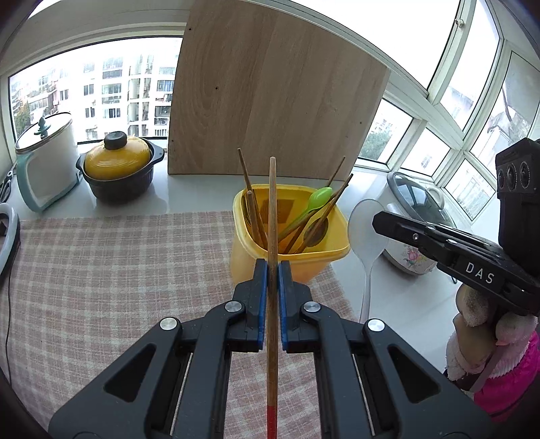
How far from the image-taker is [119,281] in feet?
0.800

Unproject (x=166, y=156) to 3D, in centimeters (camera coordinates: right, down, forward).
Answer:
(-27.6, -15.1, 48.6)

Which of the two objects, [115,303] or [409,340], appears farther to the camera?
[409,340]

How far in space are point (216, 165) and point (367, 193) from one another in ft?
1.681

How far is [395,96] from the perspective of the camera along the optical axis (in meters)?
0.547

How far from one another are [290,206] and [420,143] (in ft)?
3.511

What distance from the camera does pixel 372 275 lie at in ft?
1.352

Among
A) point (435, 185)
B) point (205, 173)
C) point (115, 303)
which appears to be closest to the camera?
point (115, 303)

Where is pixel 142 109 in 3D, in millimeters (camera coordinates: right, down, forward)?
(-341, -276, 423)

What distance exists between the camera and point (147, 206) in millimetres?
363

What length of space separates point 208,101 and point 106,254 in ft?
1.147

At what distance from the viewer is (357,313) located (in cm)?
32.9

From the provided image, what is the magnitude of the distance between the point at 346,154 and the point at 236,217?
498mm

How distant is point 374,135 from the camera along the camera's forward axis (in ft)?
2.524

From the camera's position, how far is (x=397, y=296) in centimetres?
38.5

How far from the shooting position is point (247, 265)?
0.234 metres

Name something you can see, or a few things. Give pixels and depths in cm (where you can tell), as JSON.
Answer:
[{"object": "checked cloth", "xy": [118, 270], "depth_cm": 25.5}, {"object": "yellow-lidded black pot", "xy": [118, 169], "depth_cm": 29.1}, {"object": "white cooker", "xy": [44, 162]}, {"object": "wooden board", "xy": [270, 101], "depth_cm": 41.9}, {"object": "white spoon", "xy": [366, 230], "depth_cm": 16.1}, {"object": "long wooden chopstick", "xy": [272, 209]}]

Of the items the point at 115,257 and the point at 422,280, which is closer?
the point at 115,257
